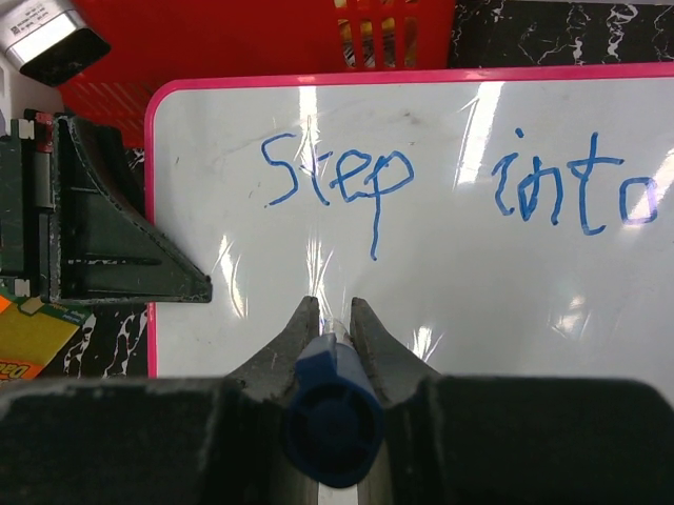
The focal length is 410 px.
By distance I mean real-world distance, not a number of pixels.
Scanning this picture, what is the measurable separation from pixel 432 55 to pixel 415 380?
0.901 feet

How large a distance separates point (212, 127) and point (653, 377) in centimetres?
25.6

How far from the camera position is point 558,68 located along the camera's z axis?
0.601 feet

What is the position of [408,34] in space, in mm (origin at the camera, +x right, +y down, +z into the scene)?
(45, -152, 279)

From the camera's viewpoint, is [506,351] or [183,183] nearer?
[506,351]

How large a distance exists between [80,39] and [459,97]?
0.192 meters

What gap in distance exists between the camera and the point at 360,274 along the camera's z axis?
22.1 centimetres

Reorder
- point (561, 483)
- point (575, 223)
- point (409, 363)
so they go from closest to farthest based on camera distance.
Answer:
point (561, 483) → point (409, 363) → point (575, 223)

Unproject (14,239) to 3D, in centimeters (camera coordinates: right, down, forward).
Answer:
(-16.4, -0.9, 20.4)

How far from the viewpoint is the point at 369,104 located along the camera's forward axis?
20.9cm

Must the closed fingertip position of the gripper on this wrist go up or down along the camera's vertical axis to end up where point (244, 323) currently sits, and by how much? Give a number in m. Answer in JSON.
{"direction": "down", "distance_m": 0.020}

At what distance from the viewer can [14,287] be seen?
0.203 metres

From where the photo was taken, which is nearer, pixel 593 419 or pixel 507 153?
pixel 593 419

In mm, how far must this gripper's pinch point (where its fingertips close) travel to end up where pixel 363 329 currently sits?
40

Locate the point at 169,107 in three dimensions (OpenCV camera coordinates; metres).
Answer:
(-0.102, -0.088, 0.242)

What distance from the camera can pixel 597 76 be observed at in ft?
0.588

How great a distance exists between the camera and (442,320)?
0.210 metres

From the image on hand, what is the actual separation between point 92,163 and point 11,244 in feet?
0.184

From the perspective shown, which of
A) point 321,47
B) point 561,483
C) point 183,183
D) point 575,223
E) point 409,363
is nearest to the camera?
point 561,483

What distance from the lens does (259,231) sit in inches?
9.25

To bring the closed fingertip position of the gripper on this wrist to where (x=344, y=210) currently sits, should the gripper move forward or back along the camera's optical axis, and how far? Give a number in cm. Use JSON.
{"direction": "forward", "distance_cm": 7.0}

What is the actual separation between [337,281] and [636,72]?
166mm

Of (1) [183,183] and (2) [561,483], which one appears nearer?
(2) [561,483]

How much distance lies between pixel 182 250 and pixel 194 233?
0.014 metres

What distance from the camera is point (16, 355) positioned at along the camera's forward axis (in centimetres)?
34.6

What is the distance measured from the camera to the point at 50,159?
21.0cm

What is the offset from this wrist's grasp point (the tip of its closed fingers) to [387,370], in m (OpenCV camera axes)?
(0.011, 0.004, -0.066)
